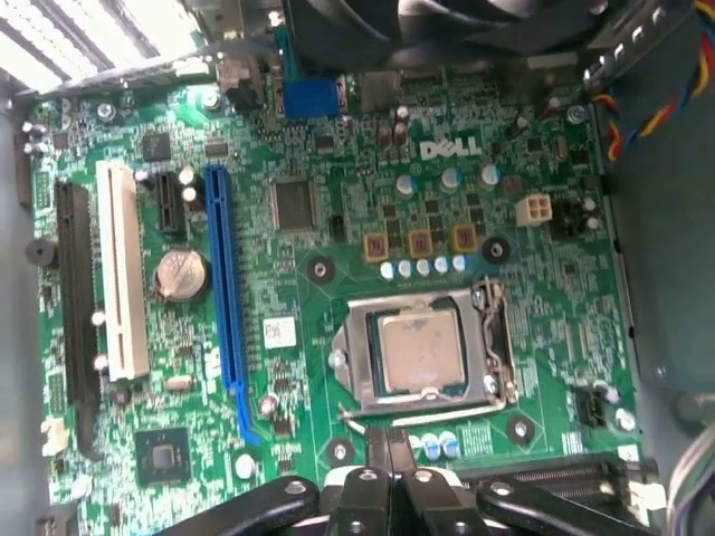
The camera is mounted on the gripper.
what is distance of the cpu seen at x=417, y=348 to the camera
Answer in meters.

approx. 0.177 meters

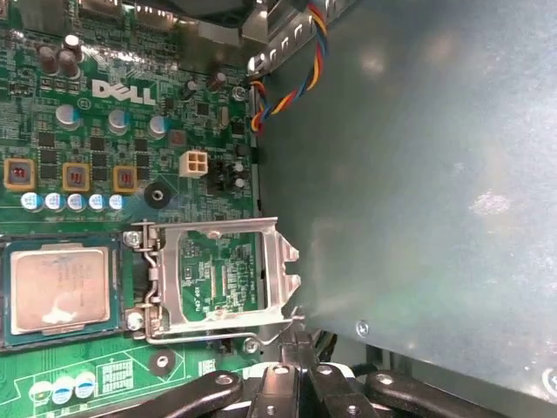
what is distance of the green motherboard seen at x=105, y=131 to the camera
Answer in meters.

approx. 0.150 meters

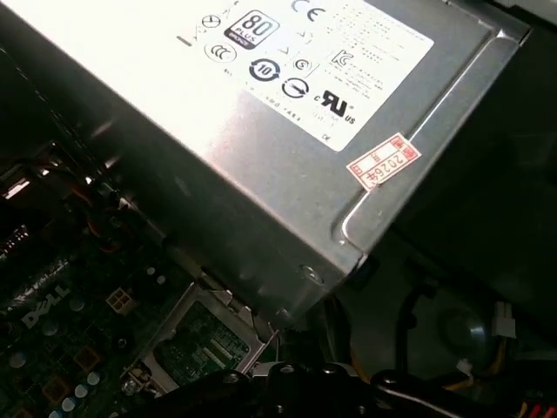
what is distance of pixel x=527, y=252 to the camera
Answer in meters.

approx. 0.160 meters

